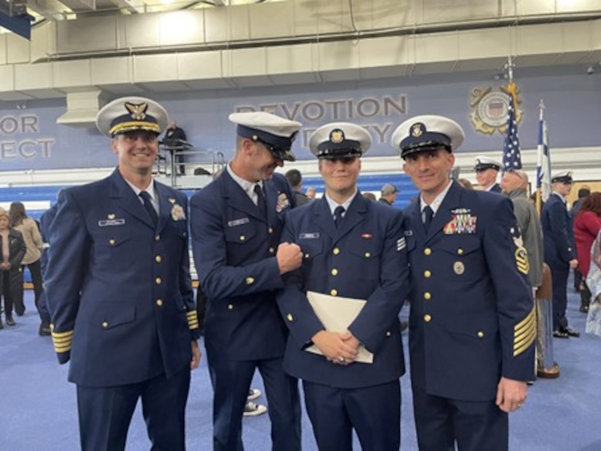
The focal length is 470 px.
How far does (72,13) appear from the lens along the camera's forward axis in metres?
9.32

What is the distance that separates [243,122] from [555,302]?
15.0ft

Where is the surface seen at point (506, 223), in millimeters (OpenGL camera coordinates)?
(717, 7, -1650)

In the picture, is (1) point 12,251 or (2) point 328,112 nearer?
(1) point 12,251

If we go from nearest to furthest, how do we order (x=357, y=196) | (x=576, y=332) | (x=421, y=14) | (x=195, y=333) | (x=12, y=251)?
(x=357, y=196) → (x=195, y=333) → (x=576, y=332) → (x=12, y=251) → (x=421, y=14)

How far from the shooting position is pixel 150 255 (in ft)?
6.06

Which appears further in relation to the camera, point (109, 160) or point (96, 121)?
point (109, 160)

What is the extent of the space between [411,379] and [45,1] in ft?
30.9

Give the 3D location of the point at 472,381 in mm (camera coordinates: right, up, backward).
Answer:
(595, -542, -1643)

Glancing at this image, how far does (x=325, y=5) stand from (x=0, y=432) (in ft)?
28.2

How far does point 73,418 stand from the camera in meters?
3.33

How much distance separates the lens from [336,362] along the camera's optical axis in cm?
165

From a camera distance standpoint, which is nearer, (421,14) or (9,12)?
(9,12)

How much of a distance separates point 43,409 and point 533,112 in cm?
1021

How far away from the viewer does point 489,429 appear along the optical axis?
5.42 feet

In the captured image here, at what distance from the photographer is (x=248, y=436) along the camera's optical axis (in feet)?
9.75

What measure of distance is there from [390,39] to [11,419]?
27.7 feet

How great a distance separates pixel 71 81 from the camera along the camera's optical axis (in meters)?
9.92

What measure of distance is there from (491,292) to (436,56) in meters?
8.32

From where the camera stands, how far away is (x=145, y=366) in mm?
1803

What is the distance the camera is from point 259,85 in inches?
414

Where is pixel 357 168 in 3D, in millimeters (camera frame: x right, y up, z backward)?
(213, 215, -1771)

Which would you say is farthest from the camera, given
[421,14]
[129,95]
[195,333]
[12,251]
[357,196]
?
[129,95]
